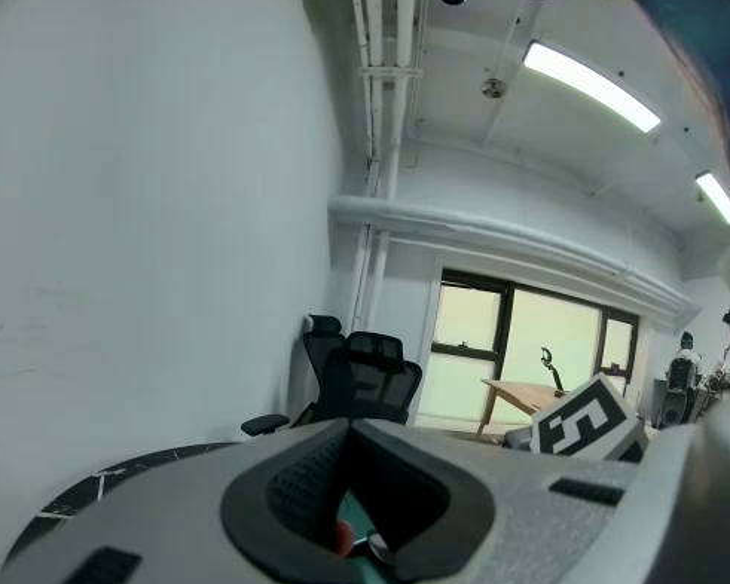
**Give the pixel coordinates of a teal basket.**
I don't see a teal basket.

